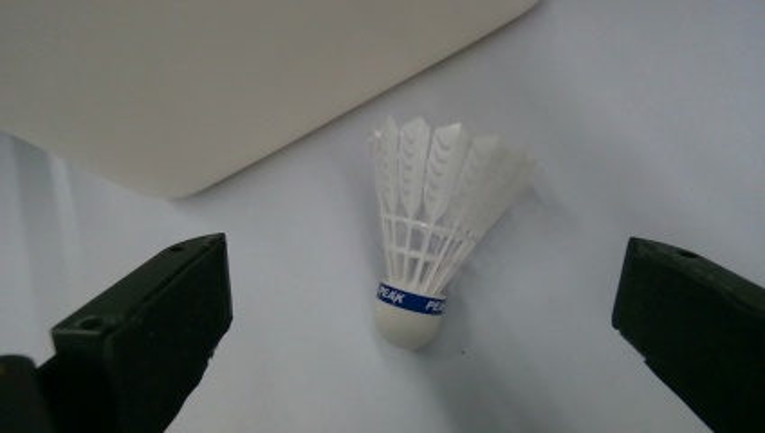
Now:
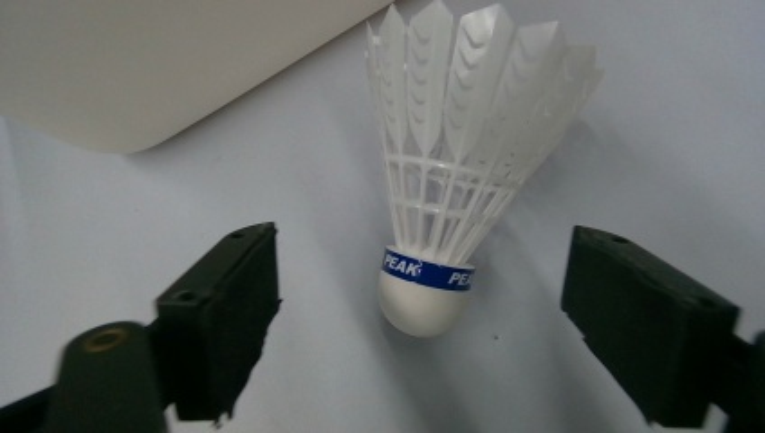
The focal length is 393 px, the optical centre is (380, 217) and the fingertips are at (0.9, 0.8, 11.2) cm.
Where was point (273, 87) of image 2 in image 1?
[292, 149]
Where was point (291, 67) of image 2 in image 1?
[307, 134]
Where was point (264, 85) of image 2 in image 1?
[285, 147]
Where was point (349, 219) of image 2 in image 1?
[350, 258]
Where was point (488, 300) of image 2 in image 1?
[457, 323]
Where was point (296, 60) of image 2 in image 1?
[313, 131]
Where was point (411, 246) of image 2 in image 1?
[399, 281]
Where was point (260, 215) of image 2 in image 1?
[278, 253]
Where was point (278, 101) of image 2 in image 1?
[296, 161]
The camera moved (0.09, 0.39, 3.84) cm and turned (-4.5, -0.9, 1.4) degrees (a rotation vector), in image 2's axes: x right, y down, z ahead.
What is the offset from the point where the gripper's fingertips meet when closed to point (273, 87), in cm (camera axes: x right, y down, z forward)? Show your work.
Same point in image 1: (292, 149)
Lens distortion: small
Corrected for the turn = (292, 149) rotated by (4.5, 0.9, -1.4) degrees = (295, 119)
Parallax in y = 119 - 87 = 32 px
Pixels from centre = 119 - 217 = -98 px
Depth = (focal length * move down - pixels from centre * move ahead) / parallax = (393 * 0.39 - (-98) * 3.84) / 32 = (153.27 - (-376.32)) / 32 = 529.59 / 32 = 16.5 cm
Right of the camera = (x - centre x) * depth / focal length = (273 - 380) * 16.5 / 393 = -4.5 cm
Down from the camera = (y - centre y) * depth / focal length = (87 - 217) * 16.5 / 393 = -5.5 cm
Offset = (right, down, depth) - fingertips = (-4.5, -5.5, 16.5) - (0.9, 0.8, 11.2) = (-5.4, -6.3, 5.3) cm
Would the fingertips close on that exact spot? no
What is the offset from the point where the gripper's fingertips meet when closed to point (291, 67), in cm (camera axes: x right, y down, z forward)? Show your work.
Same point in image 1: (307, 134)
Lens distortion: small
Corrected for the turn = (307, 134) rotated by (4.5, 0.9, -1.4) degrees = (310, 103)
Parallax in y = 103 - 67 = 36 px
Pixels from centre = 103 - 217 = -114 px
Depth = (focal length * move down - pixels from centre * move ahead) / parallax = (393 * 0.39 - (-114) * 3.84) / 36 = (153.27 - (-437.76)) / 36 = 591.03 / 36 = 16.4 cm
Right of the camera = (x - centre x) * depth / focal length = (291 - 380) * 16.4 / 393 = -3.7 cm
Down from the camera = (y - centre y) * depth / focal length = (67 - 217) * 16.4 / 393 = -6.3 cm
Offset = (right, down, depth) - fingertips = (-3.7, -6.3, 16.4) - (0.9, 0.8, 11.2) = (-4.6, -7.1, 5.2) cm
Would the fingertips close on that exact spot? no
